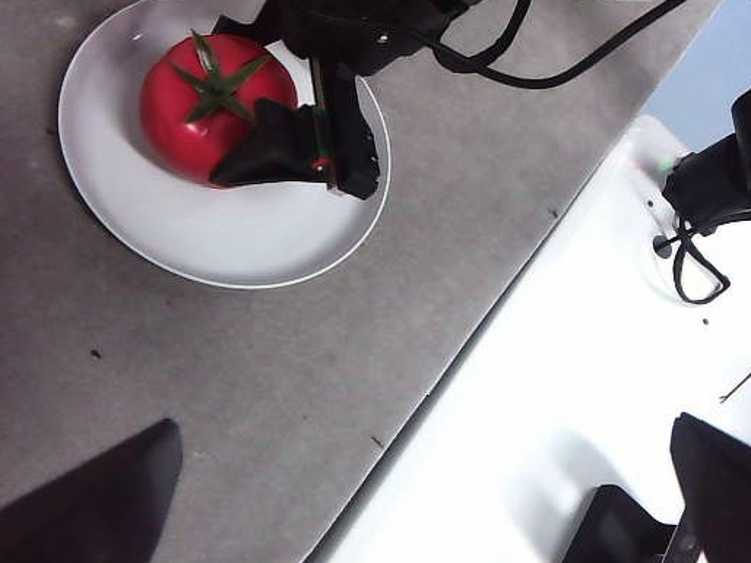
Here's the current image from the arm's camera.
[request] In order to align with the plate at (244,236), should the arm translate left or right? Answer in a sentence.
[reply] Aligning the TCP with the plate at (244,236) requires a shift to the left.
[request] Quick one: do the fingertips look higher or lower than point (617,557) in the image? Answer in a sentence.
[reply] In the image, the fingertips appear higher than point (617,557).
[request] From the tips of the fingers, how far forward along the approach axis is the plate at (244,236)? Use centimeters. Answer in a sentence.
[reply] Along where the gripper points, the separation between its tips and the plate at (244,236) is 26.4 cm.
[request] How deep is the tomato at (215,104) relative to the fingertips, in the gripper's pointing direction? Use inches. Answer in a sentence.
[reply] Projected onto the approach axis, the distance from the fingertips to the tomato at (215,104) comes to 9.7 in.
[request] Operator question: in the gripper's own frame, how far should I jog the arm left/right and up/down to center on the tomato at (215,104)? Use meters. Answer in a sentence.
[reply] To line the gripper up with the tomato at (215,104) in its own frame, it should move 0.111 m to the left and 0.033 m up.
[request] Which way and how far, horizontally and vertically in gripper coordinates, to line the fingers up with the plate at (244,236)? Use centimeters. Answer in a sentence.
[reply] The sideways and vertical offset from the gripper's axis to the plate at (244,236) is 10.8 cm to the left and 4.3 cm down.
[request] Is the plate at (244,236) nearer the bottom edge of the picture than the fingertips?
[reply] No.
